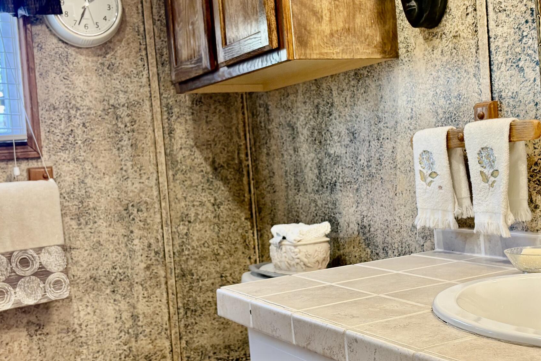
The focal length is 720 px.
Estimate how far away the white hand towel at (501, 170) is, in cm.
145.2
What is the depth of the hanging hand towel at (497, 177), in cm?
145.2
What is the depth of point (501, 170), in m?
1.426
